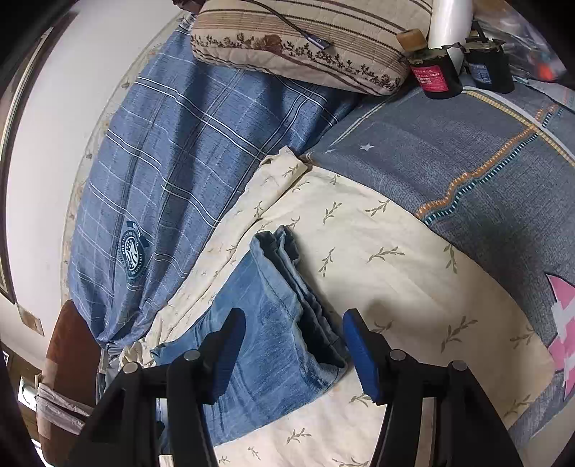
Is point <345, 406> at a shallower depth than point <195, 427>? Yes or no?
no
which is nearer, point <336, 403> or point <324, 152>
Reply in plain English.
Point <336, 403> is closer.
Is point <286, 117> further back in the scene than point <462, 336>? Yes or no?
yes
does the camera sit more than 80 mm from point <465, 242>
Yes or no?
yes
